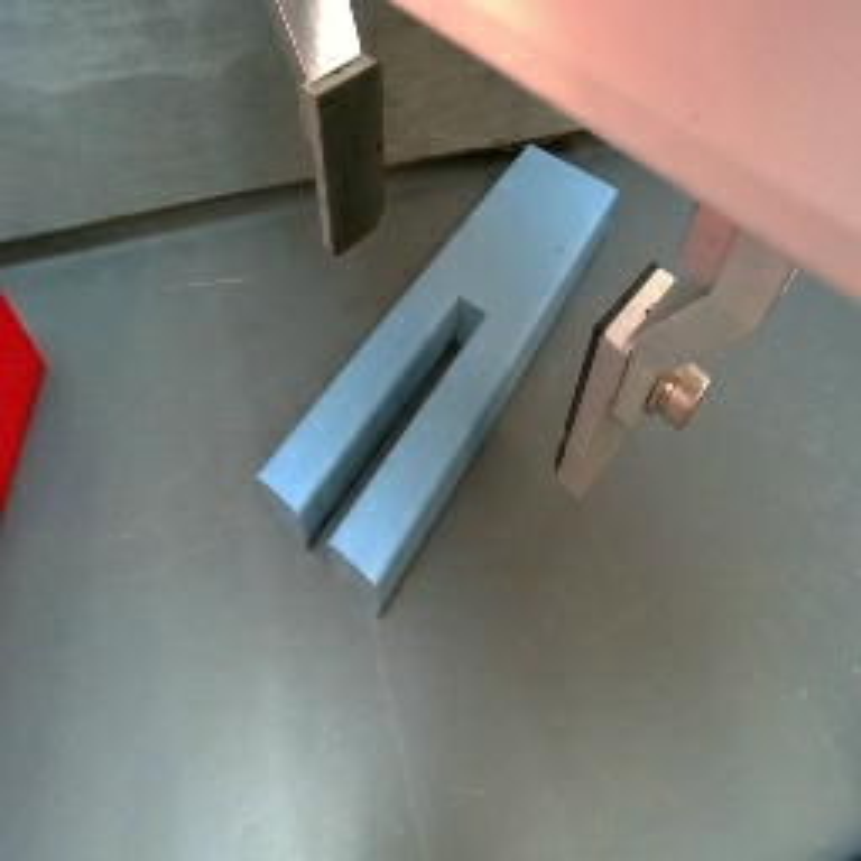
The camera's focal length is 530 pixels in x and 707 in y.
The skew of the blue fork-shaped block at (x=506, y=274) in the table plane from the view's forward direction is 31 degrees.
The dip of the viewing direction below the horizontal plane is 53 degrees.
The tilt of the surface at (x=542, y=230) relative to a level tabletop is 1 degree.
